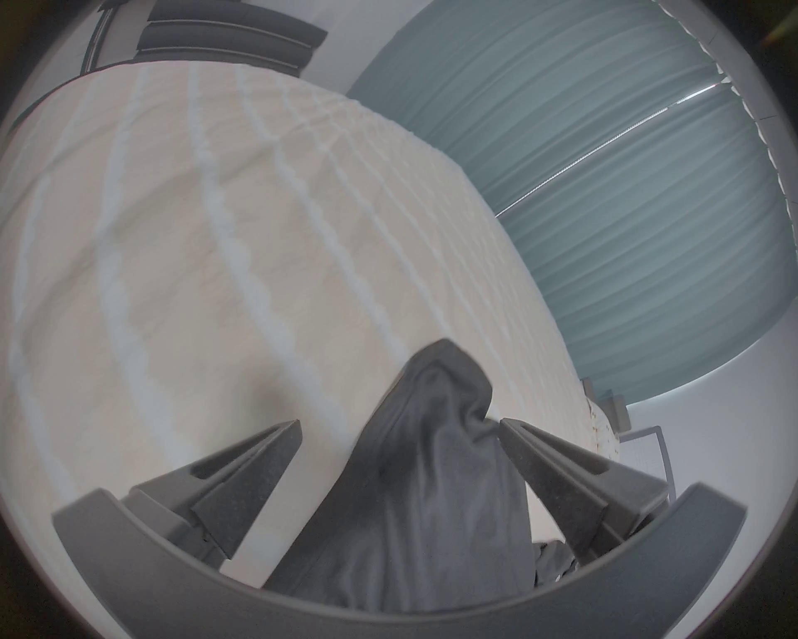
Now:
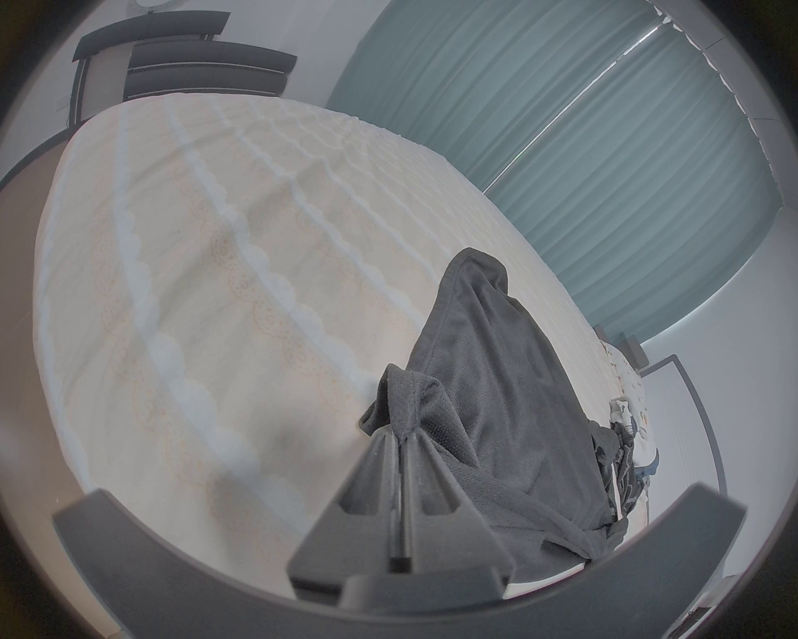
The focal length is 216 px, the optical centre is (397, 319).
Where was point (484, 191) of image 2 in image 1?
[499, 213]
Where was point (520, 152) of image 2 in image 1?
[548, 179]
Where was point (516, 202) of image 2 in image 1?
[532, 232]
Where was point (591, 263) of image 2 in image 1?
[598, 313]
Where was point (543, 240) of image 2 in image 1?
[553, 278]
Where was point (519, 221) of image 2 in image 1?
[531, 253]
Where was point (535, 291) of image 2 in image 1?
[532, 368]
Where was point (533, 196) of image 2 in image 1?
[551, 230]
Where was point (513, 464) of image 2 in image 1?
out of view
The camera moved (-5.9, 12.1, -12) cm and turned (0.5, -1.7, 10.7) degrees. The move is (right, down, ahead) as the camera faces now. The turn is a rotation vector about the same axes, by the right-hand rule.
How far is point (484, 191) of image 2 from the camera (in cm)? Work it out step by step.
In image 1: (499, 213)
Lens distortion: too large to triangulate
Depth ≈ 128.8 cm
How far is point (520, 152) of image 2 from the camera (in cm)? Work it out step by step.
In image 1: (548, 179)
Lens distortion: too large to triangulate
Depth ≈ 104.6 cm
